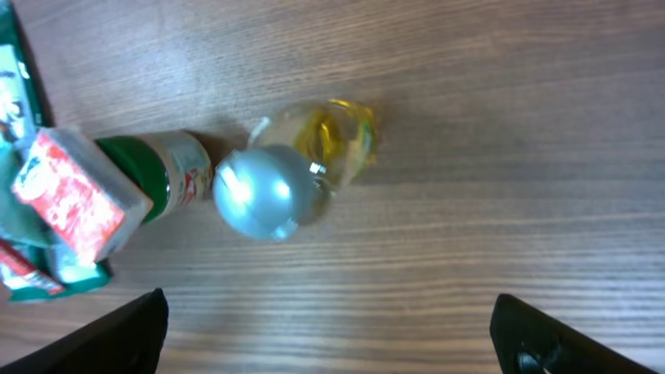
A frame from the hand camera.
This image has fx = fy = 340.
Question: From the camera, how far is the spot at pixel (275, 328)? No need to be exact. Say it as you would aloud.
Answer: three hundred twenty-four millimetres

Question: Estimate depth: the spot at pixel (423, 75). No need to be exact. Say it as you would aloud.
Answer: two hundred forty millimetres

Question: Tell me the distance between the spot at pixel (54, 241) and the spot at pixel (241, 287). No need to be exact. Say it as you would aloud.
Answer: two hundred ten millimetres

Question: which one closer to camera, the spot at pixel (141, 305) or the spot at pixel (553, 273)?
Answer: the spot at pixel (141, 305)

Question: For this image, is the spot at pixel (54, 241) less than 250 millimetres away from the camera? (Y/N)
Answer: N

